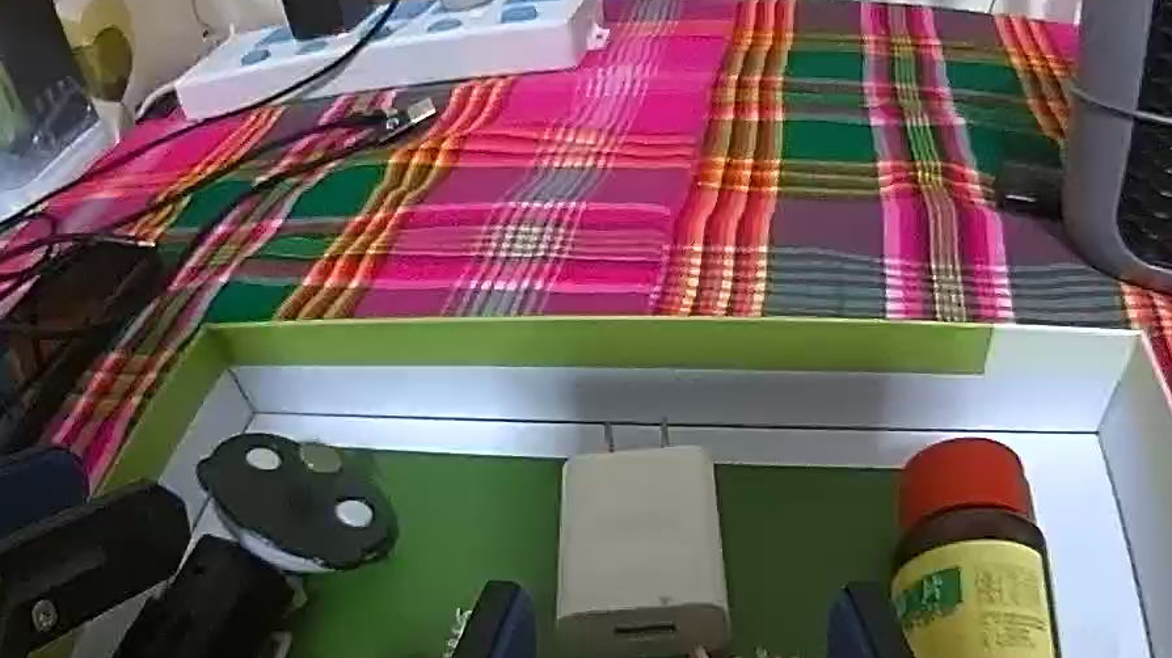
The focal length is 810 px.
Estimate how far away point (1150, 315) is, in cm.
21.0
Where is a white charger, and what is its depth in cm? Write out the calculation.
Position in the image: (640, 547)
Edges: (630, 448), (645, 656)
Span in pixels = sqrt((645 - 630)**2 + (656 - 448)**2) = 209 px
Physical span ~ 4.3 cm
Distance = focal length * physical span / span in pixels = 810 * 4.3 / 209 = 16.7 cm
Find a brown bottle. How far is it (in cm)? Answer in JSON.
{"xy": [968, 559], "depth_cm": 13.1}
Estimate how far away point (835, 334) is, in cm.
17.3
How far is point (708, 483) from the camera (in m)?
0.163
